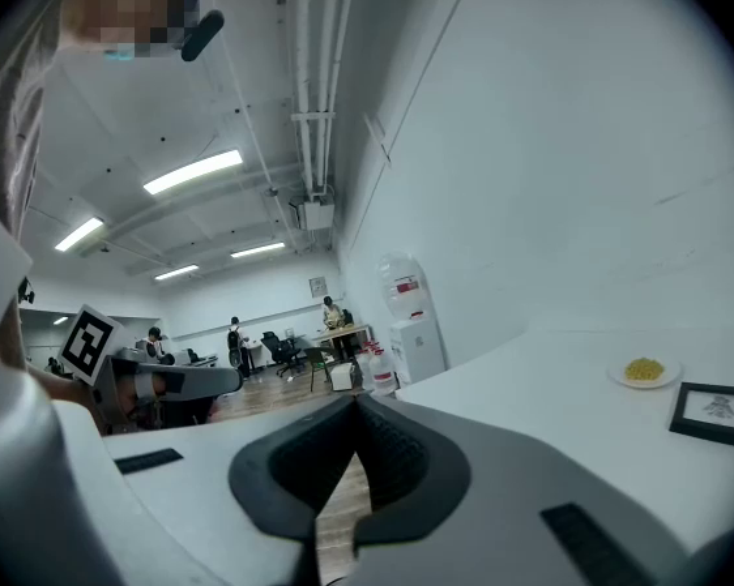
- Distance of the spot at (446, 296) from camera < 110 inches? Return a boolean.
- true
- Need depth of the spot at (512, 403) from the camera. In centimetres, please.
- 31.1 centimetres
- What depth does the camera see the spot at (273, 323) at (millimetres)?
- 4956 millimetres
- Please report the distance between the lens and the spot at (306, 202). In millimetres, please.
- 2973 millimetres
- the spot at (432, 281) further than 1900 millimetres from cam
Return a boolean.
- false
